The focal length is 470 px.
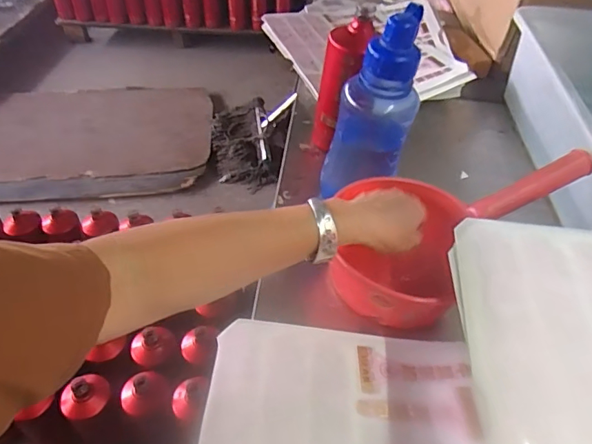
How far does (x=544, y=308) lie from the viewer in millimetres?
403

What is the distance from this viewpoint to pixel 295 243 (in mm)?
398

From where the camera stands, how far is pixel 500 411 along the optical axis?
0.340 metres

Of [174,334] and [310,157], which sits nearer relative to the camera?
[310,157]

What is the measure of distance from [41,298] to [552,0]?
959mm

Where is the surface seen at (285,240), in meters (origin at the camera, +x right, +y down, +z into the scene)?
(-0.009, 0.016, 0.396)

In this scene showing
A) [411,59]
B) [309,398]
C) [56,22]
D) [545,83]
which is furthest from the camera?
[56,22]

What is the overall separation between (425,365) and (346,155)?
26.1 centimetres

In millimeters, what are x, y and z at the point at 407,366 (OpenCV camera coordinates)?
(111, 144, 478)

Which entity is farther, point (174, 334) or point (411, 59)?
point (174, 334)

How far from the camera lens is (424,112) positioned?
2.810 feet

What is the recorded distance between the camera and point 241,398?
1.405 ft

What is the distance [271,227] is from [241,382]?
0.157m

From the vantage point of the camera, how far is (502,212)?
0.541 m

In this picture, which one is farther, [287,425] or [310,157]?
[310,157]

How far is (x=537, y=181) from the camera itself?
54.3cm

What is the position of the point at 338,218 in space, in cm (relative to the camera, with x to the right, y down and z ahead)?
(3.7, -0.3, 41.3)

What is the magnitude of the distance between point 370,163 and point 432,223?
101 millimetres

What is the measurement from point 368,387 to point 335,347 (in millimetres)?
50

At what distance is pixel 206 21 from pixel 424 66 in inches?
67.85

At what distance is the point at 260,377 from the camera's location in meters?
0.447

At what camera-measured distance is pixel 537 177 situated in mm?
545

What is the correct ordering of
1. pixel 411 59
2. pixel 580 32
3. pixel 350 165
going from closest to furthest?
pixel 411 59
pixel 350 165
pixel 580 32
